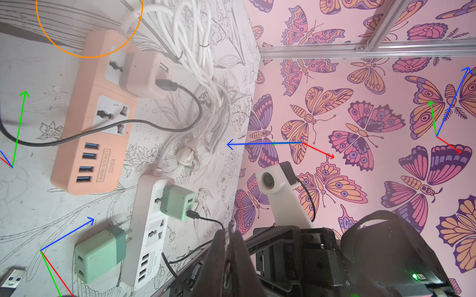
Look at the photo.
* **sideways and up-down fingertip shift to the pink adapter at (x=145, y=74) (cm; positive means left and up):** (+8.4, +7.2)
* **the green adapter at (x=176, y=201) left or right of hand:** left
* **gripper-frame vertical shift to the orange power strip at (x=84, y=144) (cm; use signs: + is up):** +1.6
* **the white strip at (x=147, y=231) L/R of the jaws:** left
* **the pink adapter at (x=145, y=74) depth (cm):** 16.6
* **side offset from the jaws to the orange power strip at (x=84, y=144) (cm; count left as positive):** +14.1
